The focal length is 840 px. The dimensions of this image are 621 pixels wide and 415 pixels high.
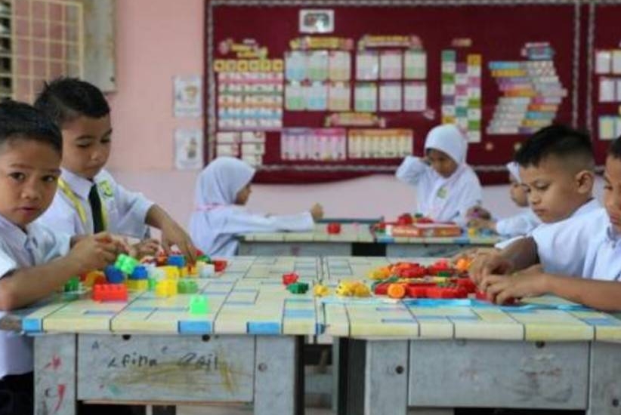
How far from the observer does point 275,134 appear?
631 cm

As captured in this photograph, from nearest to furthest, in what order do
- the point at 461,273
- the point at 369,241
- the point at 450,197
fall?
the point at 461,273, the point at 369,241, the point at 450,197

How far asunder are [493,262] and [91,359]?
98 cm

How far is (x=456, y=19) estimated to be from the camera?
20.5 feet

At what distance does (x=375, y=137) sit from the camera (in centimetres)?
629

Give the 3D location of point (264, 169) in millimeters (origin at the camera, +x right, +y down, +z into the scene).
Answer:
(-346, -284, 6305)

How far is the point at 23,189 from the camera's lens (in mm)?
1886

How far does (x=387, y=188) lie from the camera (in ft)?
20.8

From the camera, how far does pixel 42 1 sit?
228 inches

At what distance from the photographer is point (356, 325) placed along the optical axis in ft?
5.05

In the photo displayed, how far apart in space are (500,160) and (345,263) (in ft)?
12.9

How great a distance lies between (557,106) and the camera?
20.6 ft

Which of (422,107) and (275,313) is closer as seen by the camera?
(275,313)

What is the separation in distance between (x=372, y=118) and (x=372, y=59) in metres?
0.44

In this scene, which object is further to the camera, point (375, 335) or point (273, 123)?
point (273, 123)

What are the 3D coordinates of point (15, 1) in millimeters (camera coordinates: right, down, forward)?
(-2068, -1444, 5967)

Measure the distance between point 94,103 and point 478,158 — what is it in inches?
162

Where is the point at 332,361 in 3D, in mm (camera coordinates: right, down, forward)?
(103, 716, 3910)

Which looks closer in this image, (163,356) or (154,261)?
(163,356)

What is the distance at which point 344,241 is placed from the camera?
405 centimetres

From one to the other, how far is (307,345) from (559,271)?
216 cm

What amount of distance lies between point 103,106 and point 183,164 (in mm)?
3644

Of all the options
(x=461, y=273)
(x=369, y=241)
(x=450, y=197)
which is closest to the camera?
(x=461, y=273)
